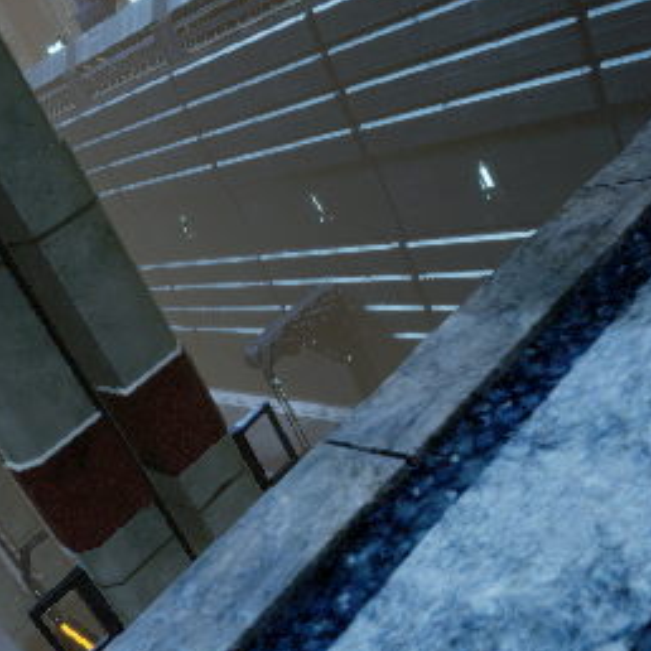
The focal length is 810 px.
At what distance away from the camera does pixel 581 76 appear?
15.9 metres

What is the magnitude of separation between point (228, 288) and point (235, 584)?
26.5 meters

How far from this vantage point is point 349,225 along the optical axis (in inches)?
885

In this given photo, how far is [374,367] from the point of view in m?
24.9

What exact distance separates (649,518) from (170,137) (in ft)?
82.2

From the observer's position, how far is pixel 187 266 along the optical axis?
1130 inches

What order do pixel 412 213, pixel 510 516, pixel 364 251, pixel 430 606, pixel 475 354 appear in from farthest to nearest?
pixel 364 251 → pixel 412 213 → pixel 475 354 → pixel 510 516 → pixel 430 606

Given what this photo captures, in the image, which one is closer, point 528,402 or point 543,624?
point 543,624

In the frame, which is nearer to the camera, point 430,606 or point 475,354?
point 430,606

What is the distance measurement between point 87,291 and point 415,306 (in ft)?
50.5

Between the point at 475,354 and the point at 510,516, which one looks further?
the point at 475,354

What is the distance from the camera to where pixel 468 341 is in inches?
80.4

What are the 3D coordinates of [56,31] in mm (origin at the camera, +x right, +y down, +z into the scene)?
(-18475, -19771, 54456)

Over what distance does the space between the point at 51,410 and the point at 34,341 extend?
0.68 meters

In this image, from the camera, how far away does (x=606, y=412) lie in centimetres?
164

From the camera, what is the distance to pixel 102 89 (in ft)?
88.8

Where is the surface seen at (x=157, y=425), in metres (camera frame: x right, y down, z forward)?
(-1.79, 1.07, 8.24)

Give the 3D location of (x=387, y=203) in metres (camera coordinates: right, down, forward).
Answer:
(1.41, -3.00, 21.10)

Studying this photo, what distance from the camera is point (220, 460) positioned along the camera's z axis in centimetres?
884

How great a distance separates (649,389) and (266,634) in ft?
2.84

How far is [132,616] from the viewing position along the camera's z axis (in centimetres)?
823

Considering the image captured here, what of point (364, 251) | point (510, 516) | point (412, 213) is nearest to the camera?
point (510, 516)

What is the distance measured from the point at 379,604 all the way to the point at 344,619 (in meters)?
0.07
